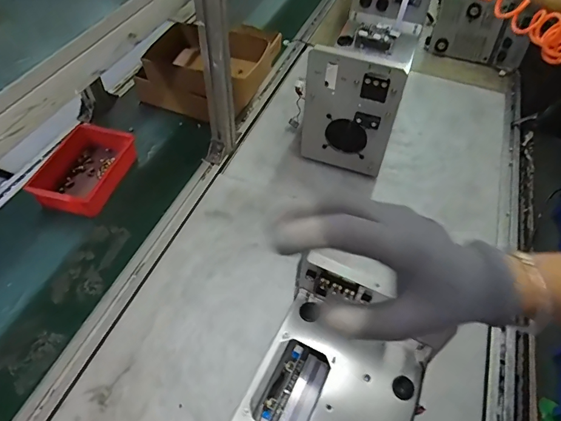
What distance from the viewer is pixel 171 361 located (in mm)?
647

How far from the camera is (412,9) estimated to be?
952 millimetres

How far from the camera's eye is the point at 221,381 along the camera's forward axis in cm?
63.1

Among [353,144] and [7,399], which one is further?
[353,144]

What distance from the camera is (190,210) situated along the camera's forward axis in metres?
0.838

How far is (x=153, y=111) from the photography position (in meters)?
1.014

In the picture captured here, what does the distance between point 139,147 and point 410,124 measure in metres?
0.660

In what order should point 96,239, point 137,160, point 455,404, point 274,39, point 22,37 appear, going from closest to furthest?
1. point 22,37
2. point 455,404
3. point 96,239
4. point 137,160
5. point 274,39

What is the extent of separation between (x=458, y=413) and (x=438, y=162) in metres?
0.566

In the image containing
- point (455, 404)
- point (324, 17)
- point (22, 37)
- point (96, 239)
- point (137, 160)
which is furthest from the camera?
point (324, 17)

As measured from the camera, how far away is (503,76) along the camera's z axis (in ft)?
3.889

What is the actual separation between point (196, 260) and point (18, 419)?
0.344 meters

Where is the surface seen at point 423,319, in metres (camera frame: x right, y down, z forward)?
(0.090, 0.068, 0.253)

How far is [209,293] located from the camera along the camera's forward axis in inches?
28.51

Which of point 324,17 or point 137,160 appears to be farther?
point 324,17

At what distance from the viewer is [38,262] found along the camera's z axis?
0.764 m

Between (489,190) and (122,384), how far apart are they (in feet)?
2.682

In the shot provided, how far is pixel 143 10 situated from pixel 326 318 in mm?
496

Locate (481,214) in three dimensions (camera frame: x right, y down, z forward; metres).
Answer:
(0.429, 0.008, 0.854)

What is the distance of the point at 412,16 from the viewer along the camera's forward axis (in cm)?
97.5

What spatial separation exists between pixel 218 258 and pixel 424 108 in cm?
65.4

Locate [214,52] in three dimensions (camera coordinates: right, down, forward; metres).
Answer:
(-0.121, -0.290, 0.754)

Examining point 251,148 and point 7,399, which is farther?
point 251,148
